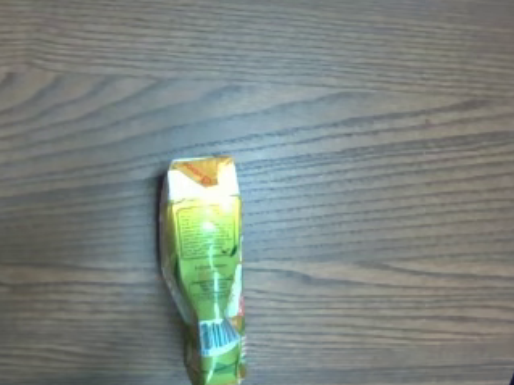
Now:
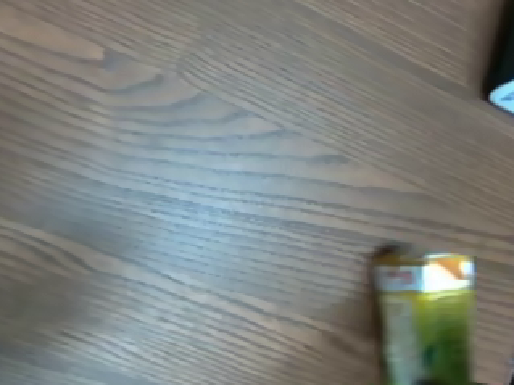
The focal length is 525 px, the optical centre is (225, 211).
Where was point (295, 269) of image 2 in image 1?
hidden
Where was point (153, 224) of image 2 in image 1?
[54, 221]
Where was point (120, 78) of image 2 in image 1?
out of view
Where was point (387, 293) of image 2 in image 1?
moved
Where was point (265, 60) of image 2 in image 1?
[114, 17]
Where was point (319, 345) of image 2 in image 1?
[274, 286]
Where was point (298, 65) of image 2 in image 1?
[153, 8]
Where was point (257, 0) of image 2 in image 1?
out of view
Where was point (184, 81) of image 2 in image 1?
[37, 69]
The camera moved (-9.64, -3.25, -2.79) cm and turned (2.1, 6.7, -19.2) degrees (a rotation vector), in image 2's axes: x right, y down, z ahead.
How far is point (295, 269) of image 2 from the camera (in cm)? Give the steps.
Same point in image 1: hidden, so can't triangulate
Depth ≈ 37.3 cm
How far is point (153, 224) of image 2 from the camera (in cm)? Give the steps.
Same point in image 1: (54, 221)
Lens distortion: small
With the camera's turn undone = (54, 221) rotated by (-2.1, -6.7, 19.2) degrees = (-12, 171)
Parallax in x = -12 - 153 = -165 px
Pixels from centre = -12 - 225 = -237 px
Depth = (focal length * move right - pixels from centre * move ahead) / parallax = (525 * (-9.64) - (-237) * (-2.79)) / (-165) = (-5061 - 661.23) / (-165) = -5722.23 / (-165) = 34.7 cm
